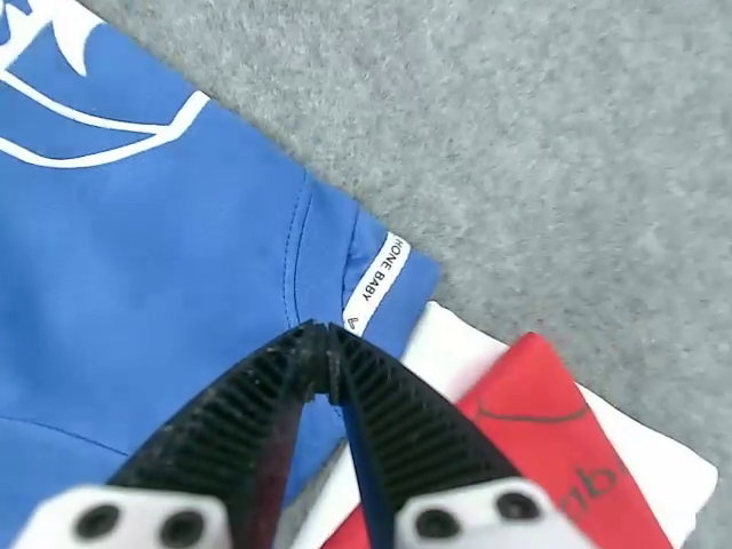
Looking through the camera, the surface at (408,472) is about 0.09 meters away.
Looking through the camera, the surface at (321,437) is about 0.20 meters away.
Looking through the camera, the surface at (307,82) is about 0.20 meters away.
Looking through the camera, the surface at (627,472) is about 0.21 meters away.
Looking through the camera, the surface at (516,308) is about 0.23 meters away.
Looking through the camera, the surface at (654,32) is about 0.22 meters away.
